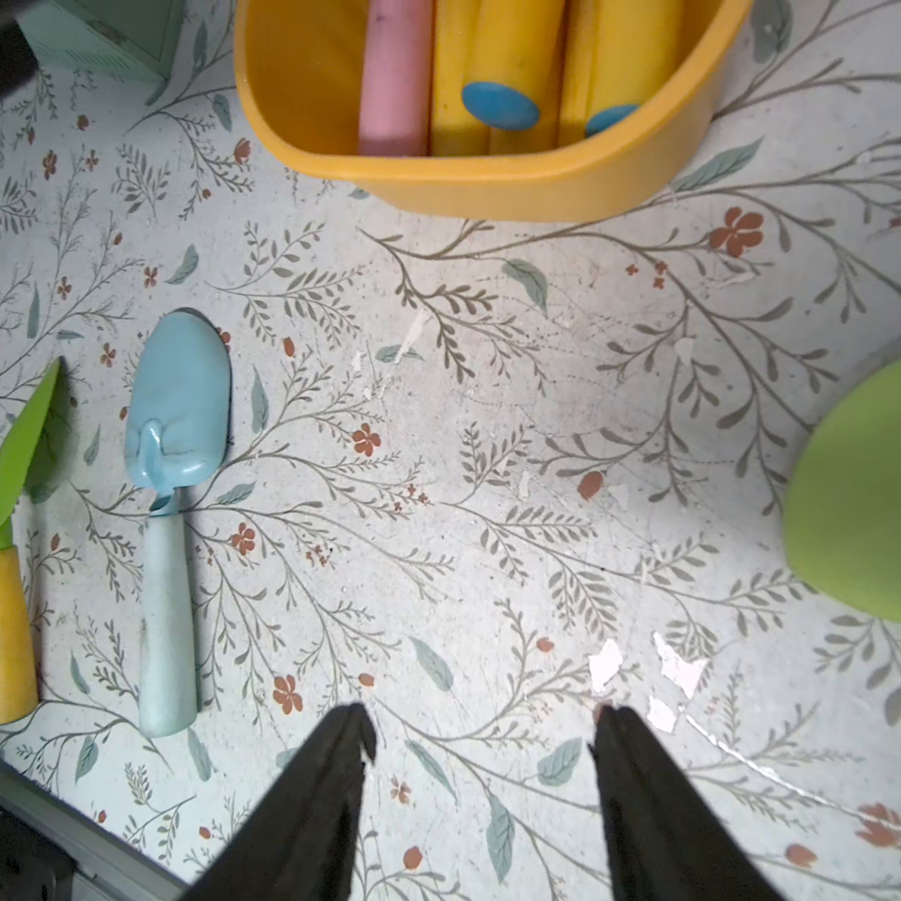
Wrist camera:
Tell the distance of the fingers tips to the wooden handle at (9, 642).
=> 366 mm in a straight line.
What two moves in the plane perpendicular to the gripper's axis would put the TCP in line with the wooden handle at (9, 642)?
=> The gripper should go 292 mm to the left and 152 mm down.
